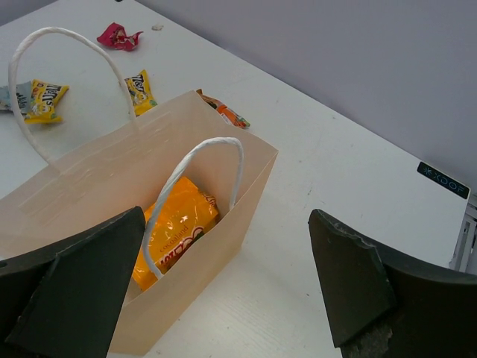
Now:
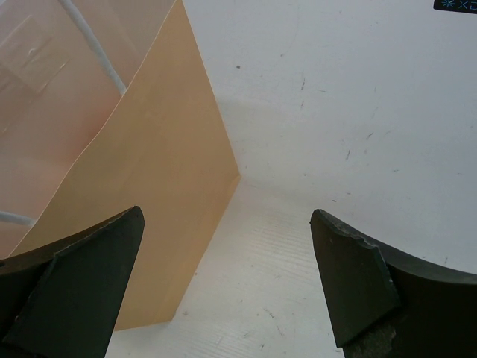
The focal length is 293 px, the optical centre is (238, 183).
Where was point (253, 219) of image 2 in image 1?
[240, 288]
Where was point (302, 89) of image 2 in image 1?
[308, 194]
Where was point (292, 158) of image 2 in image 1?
[285, 248]
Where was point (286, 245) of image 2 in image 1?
[260, 319]
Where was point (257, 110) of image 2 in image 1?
[269, 197]
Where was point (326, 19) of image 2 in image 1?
[340, 147]
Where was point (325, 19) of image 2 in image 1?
[339, 146]
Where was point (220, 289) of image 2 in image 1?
[195, 339]
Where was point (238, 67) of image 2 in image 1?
hidden
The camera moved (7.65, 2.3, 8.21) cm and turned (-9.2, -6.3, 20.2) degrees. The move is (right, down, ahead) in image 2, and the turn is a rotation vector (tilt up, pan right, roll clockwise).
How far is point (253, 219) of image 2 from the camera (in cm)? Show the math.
Same point in image 1: (240, 288)
Lens distortion: small
Without the rotation = (240, 288) rotated by (9.2, 6.3, -20.2) degrees = (298, 227)
Disparity in x = 298 - 253 = 45 px
Pixels from centre = 298 - 238 = 60 px
Depth = (focal length * move right - pixels from centre * move ahead) / disparity = (293 * 7.65 - 60 * 8.21) / 45 = (2241.45 - 492.6) / 45 = 1748.85 / 45 = 38.9 cm
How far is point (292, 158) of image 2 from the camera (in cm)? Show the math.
Same point in image 1: (285, 248)
Lens distortion: small
Without the rotation = (285, 248) rotated by (9.2, 6.3, -20.2) degrees = (329, 176)
Disparity in x = 329 - 292 = 37 px
Pixels from centre = 329 - 238 = 91 px
Depth = (focal length * move right - pixels from centre * move ahead) / disparity = (293 * 7.65 - 91 * 8.21) / 37 = (2241.45 - 747.11) / 37 = 1494.34 / 37 = 40.4 cm
